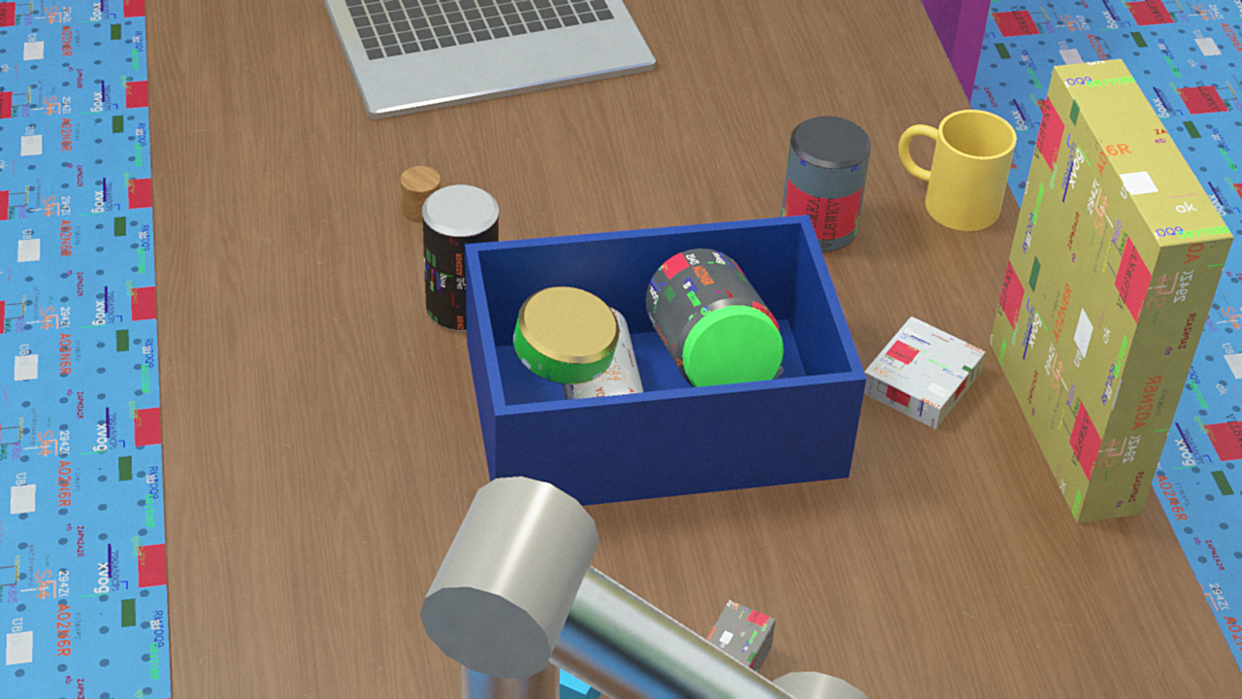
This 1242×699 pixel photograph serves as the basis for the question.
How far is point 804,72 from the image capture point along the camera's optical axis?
2.140 m

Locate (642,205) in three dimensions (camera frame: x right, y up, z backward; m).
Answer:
(0.021, 0.138, -1.983)

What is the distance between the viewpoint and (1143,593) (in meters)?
1.672

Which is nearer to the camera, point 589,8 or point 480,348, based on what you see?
point 480,348

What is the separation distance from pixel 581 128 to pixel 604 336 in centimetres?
41.2

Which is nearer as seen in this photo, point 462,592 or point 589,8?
point 462,592

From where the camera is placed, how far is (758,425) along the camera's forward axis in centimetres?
168.1

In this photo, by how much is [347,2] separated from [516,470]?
712 mm

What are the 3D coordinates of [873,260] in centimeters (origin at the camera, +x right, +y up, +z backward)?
(23.7, 8.3, -194.1)

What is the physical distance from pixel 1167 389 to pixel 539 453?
49.7 centimetres

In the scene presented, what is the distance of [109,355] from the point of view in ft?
9.688

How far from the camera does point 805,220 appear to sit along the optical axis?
1.795m

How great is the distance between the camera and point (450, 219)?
1.775 metres

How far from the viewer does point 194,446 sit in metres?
1.744

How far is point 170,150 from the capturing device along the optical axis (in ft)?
6.603

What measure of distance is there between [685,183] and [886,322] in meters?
0.257

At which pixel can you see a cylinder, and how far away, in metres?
(417,190), 1.926 metres

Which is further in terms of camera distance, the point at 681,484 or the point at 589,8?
the point at 589,8
